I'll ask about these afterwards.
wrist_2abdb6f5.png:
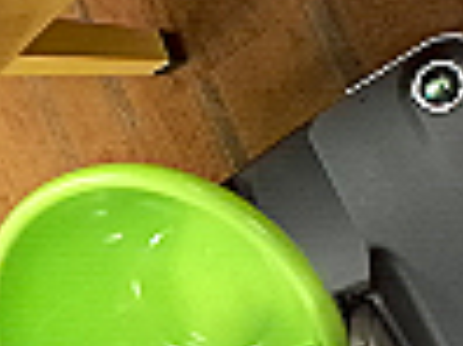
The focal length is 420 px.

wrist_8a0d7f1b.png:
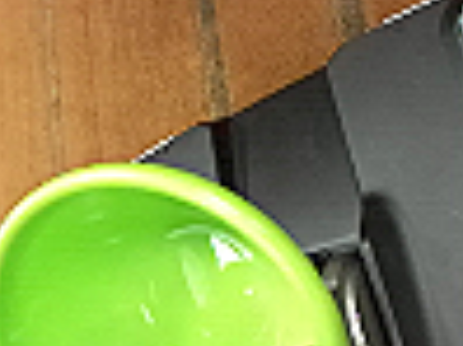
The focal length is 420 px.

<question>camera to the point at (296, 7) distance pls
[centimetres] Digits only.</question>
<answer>85.3</answer>
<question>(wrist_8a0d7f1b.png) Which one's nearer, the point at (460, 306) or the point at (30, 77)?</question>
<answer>point at (460, 306)</answer>
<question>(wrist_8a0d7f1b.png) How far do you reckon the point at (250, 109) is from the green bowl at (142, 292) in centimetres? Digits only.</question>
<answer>49.0</answer>
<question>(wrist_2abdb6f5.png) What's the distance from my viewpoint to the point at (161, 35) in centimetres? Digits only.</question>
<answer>105.8</answer>
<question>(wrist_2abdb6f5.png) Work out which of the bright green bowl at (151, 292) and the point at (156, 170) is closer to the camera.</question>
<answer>point at (156, 170)</answer>
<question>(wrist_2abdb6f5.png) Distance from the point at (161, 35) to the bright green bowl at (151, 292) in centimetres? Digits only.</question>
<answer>97.7</answer>
